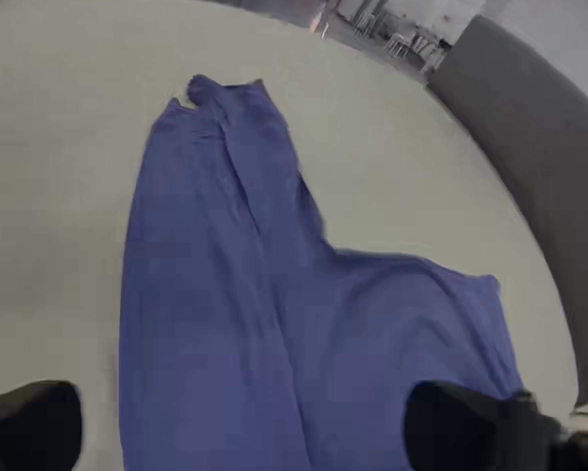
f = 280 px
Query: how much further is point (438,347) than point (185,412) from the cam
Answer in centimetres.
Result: 13.4 cm
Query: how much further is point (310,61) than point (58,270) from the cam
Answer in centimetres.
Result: 49.2 cm
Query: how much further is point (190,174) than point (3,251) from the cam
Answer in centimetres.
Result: 12.9 cm
